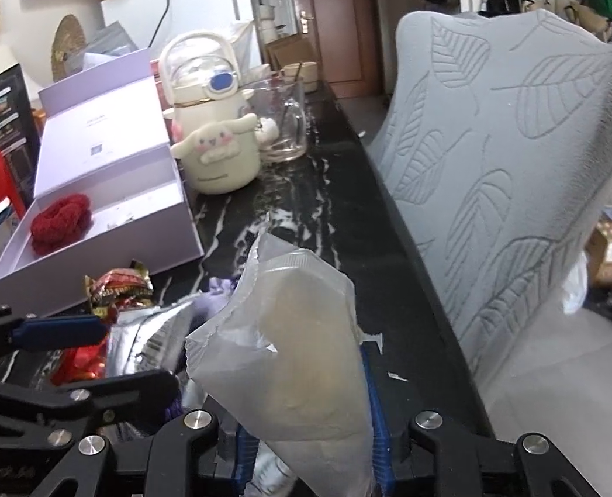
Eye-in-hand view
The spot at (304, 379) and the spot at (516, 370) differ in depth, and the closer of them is the spot at (304, 379).
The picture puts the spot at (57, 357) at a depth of 23.8 cm.
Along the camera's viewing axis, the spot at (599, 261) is 100.9 cm out.
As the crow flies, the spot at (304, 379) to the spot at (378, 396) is 2.1 cm.
